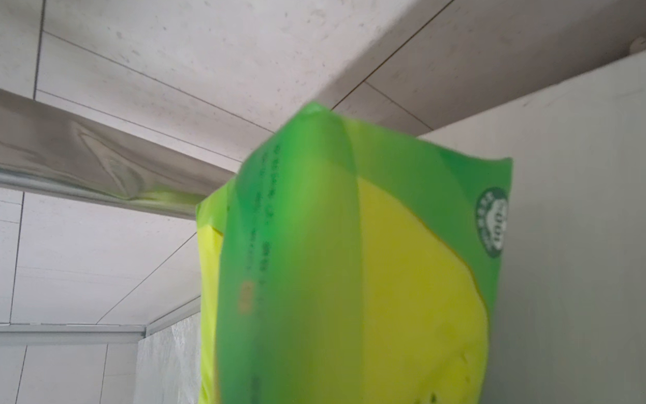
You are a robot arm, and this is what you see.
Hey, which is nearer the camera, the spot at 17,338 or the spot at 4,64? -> Of the spot at 4,64 and the spot at 17,338, the one nearer the lens is the spot at 4,64.
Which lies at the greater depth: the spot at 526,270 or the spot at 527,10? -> Between the spot at 526,270 and the spot at 527,10, the object deeper in the scene is the spot at 527,10.
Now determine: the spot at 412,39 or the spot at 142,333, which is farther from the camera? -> Of the spot at 412,39 and the spot at 142,333, the one sitting further away is the spot at 142,333.
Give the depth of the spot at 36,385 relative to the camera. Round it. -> The camera is separated from the spot at 36,385 by 64 cm.
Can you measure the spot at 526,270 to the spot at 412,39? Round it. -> Between the spot at 526,270 and the spot at 412,39, the distance is 11 cm.
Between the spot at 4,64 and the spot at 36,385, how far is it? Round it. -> From the spot at 36,385 to the spot at 4,64 it is 71 cm.
